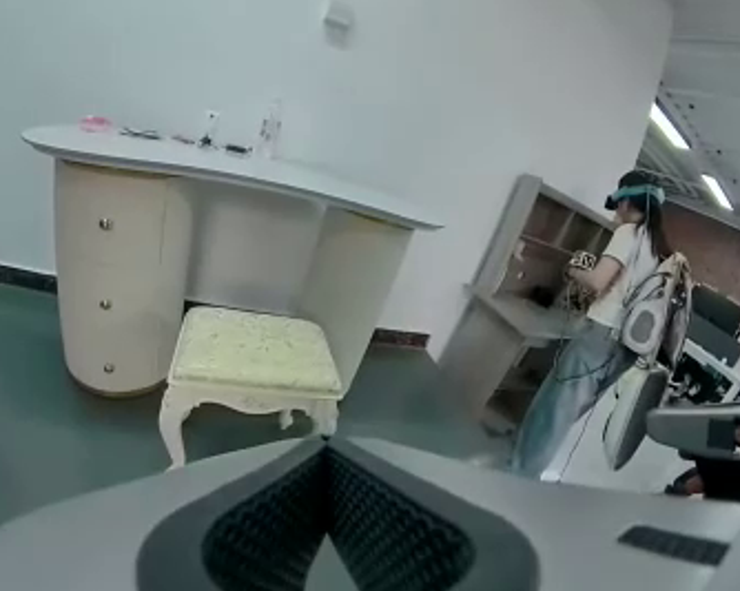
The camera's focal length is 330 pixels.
<question>Measure how much further back pixel column 517, row 465 is relative to the table at column 207, row 213. Measure in centimetres. No need to be exact.</question>
<answer>25 cm</answer>
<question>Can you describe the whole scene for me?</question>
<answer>A tilted indoor view shows a pale curved desk with drawers and a cushioned stool on a green floor, with a few small items on the desktop. On the right, a person with a headset and a backpack-like pack stands by a wooden desk with shelves. Part of a grey gripper fills the bottom of the view.</answer>
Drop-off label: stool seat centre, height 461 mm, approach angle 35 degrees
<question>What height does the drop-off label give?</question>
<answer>The label gives a height of 461 mm.</answer>
<question>Is pixel column 617, row 246 nearer than 270 cm to the camera or not?</question>
<answer>yes</answer>
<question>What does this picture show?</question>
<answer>It shows a room with a cream dressing table and stool, a person standing at a shelved desk, and a robot gripper in the foreground.</answer>
<question>Give the depth of the stool at column 253, row 368 relative to the camera. Measure in centimetres. No need to be exact.</question>
<answer>61 cm</answer>
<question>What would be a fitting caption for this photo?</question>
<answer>A cream vanity desk and padded stool stand by a white wall while a person wearing a headset works nearby.</answer>
